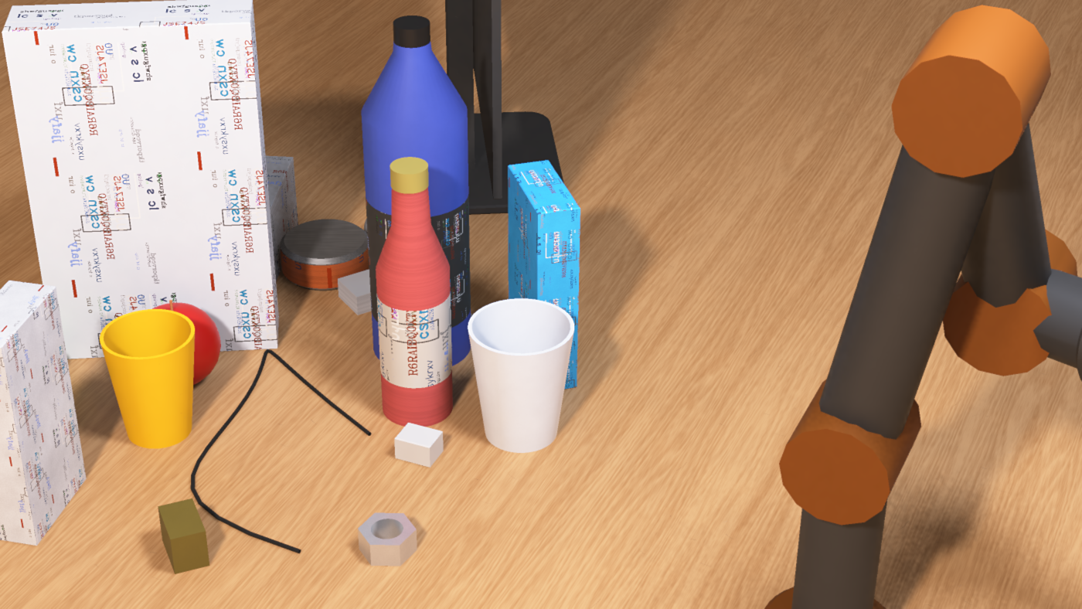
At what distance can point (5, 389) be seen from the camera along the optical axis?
1296mm

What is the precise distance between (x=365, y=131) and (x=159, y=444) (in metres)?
0.309

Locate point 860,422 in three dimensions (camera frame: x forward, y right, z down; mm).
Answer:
(1126, 200, 74)

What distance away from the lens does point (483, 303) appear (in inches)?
66.05

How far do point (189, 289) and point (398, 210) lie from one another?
9.91 inches

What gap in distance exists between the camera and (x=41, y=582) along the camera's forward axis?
4.383ft

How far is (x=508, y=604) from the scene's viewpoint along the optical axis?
1.318m

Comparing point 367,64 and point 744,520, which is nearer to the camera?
point 744,520

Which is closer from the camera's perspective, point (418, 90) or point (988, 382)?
point (418, 90)

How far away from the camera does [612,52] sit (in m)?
2.174

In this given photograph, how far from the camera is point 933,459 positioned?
58.02 inches

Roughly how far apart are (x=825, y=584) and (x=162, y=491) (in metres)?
0.544

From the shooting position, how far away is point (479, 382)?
1.458 metres

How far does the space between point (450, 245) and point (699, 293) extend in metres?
0.287

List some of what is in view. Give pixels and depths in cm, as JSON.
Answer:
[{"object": "block", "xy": [183, 535], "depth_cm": 133.1}, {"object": "box", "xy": [146, 163], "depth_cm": 150.0}]

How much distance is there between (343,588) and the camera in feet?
4.371

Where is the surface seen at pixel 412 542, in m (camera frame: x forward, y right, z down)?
(1.360, -0.097, 0.181)

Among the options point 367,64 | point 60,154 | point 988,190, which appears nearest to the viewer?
point 988,190
